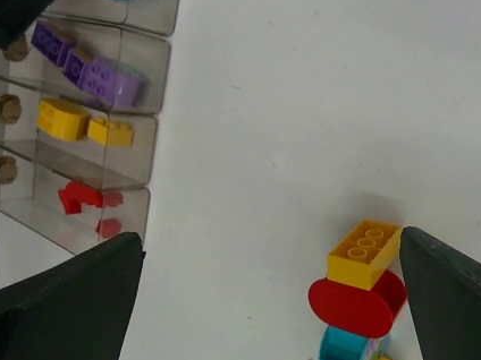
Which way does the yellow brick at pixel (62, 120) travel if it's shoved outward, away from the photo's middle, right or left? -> left
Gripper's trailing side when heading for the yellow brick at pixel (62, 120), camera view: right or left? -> right
